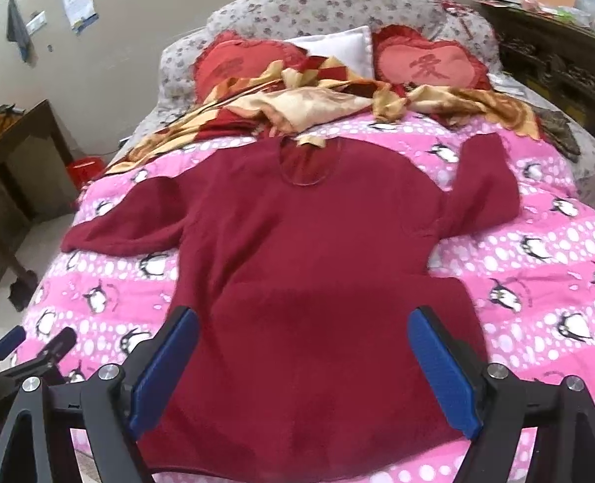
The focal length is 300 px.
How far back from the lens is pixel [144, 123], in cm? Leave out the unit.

102

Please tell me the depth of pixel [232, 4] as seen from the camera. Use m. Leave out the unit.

0.88

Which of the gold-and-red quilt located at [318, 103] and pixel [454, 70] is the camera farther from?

pixel [454, 70]

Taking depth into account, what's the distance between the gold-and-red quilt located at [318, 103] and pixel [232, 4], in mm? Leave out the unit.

784

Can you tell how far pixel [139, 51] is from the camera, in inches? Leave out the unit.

44

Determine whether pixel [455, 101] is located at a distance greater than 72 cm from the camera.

No

